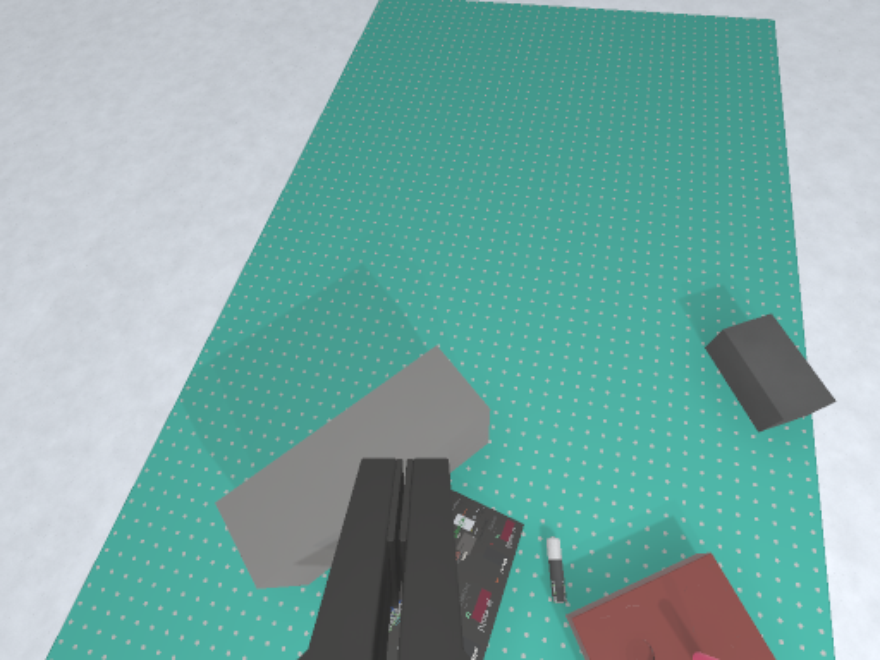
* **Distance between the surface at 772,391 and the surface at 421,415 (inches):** 11 inches
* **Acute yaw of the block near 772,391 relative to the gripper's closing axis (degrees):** 73 deg
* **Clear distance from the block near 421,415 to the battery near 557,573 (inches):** 3 inches
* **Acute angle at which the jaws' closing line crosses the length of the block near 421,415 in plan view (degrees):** 37 deg
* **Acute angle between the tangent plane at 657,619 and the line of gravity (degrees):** 90 deg
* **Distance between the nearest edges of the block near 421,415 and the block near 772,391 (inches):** 9 inches
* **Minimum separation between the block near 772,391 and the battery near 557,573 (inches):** 8 inches
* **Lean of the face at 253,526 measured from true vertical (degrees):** 90 deg
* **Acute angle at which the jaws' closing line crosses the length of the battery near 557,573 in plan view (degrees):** 89 deg
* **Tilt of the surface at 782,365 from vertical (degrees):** 90 deg
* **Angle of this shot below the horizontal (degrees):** 63 deg
